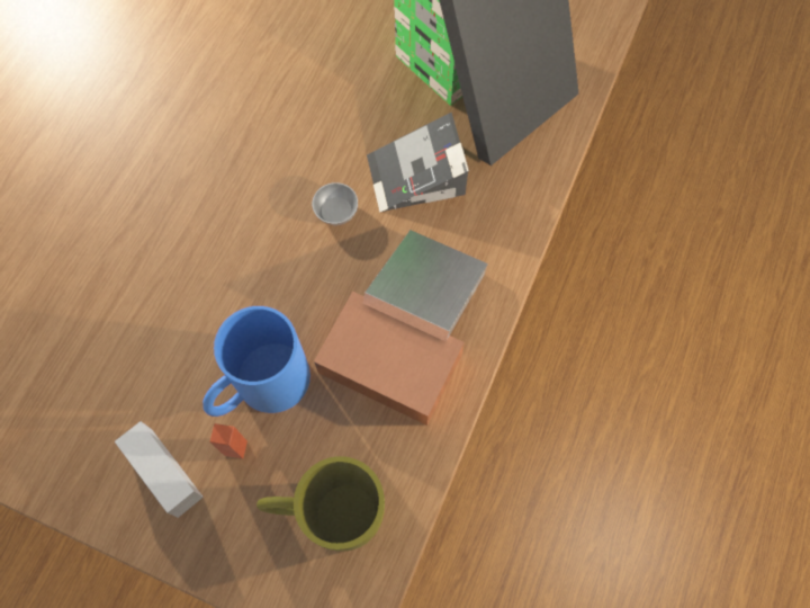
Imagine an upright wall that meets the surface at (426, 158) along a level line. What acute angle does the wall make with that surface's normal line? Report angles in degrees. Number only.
28
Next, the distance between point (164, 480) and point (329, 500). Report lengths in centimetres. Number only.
16.1
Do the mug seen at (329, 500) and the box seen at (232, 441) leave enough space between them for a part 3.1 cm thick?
Yes.
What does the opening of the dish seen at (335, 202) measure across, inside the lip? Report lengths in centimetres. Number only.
4.9
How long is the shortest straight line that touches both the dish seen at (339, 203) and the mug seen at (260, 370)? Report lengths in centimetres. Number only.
14.1
